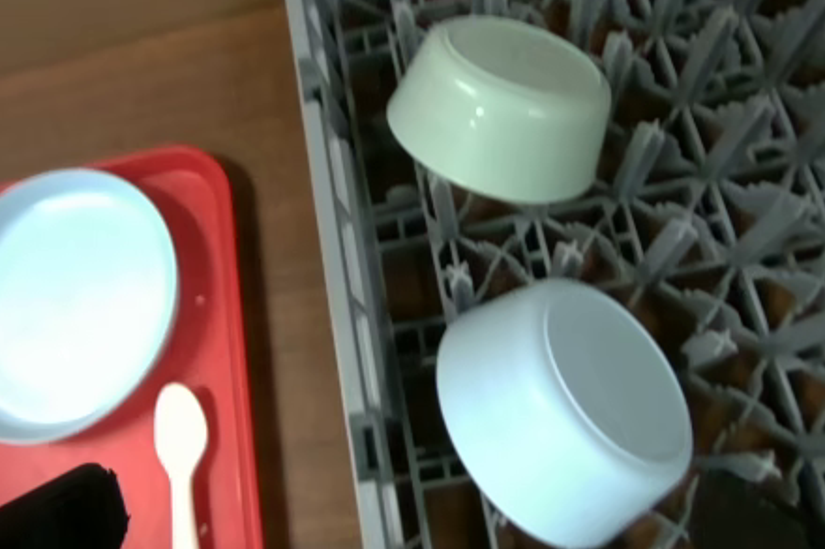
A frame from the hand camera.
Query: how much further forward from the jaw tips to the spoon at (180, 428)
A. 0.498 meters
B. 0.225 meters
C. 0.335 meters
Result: B
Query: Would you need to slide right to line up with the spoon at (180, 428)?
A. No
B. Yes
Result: A
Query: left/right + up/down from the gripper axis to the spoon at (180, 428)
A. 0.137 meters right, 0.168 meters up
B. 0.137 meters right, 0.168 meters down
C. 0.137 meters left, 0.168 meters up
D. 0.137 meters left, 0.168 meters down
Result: D
